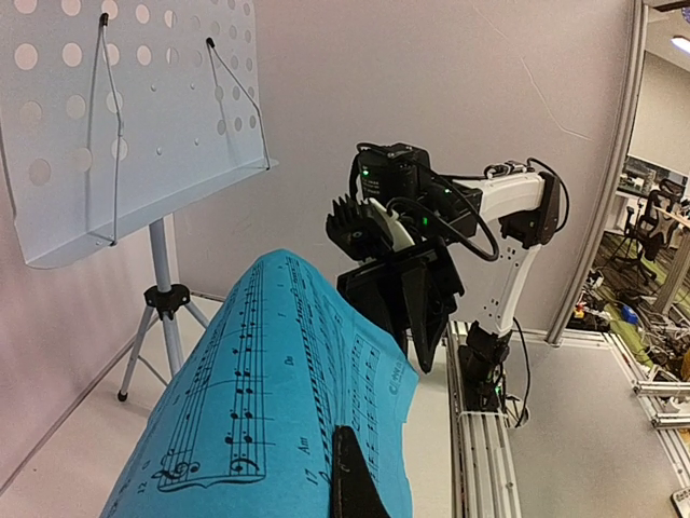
How far is the page at (260, 390) located from pixel (594, 345)?
=> ~44.1 inches
If you stretched a string from pixel (349, 80) straight to pixel (216, 237), how long would it be?
=> ~20.0 inches
So how far away from us is the page at (260, 390) in this picture?
=> ~3.4 inches
the camera and pixel (349, 80) more than 10 inches apart?
=> Yes
What's the distance between pixel (392, 249) and pixel (151, 81)?
=> ~10.9 inches
distance camera pixel (157, 292)
=> ~17.5 inches
please estimate depth for pixel (151, 81)
=> ~11.7 inches
Pixel (594, 345): how much farther than pixel (497, 130)?
=> ~6.5 inches
